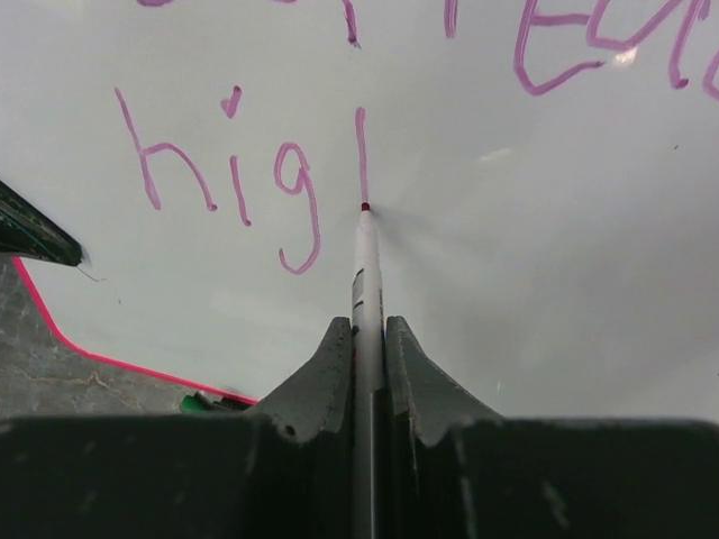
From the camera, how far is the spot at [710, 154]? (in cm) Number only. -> 13.9
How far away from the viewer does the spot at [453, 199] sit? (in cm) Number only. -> 17.3
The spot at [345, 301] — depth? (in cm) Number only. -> 22.3
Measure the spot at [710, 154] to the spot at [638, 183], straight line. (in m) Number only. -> 0.020
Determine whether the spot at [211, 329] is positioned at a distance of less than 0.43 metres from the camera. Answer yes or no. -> Yes
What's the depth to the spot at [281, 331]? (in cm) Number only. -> 25.0
